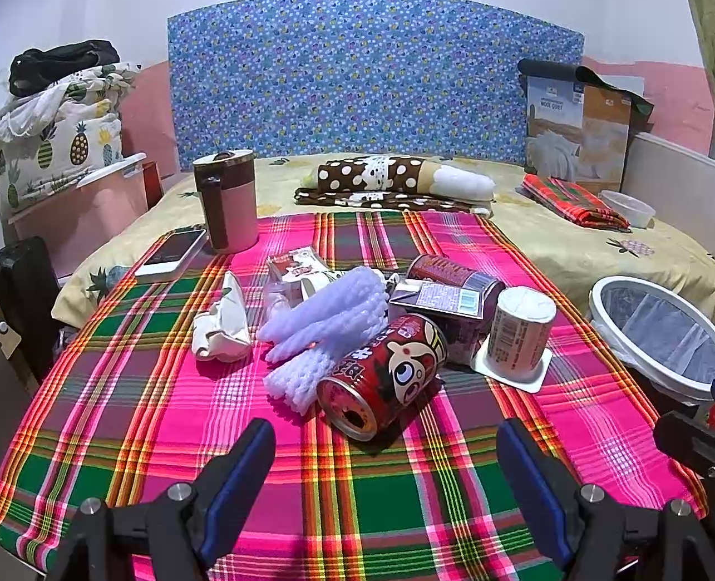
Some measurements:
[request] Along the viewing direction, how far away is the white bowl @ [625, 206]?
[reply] 92.5 cm
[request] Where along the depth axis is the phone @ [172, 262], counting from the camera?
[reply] 41.4 cm
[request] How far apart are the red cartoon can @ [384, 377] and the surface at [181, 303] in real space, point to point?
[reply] 27.0 cm
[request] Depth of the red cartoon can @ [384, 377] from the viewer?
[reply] 19.2 cm
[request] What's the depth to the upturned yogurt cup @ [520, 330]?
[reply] 22.2 cm
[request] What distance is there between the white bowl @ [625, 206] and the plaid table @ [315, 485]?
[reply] 129.9 cm
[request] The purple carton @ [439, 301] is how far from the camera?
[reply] 25.0 cm
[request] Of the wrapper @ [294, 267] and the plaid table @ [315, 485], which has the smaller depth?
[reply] the plaid table
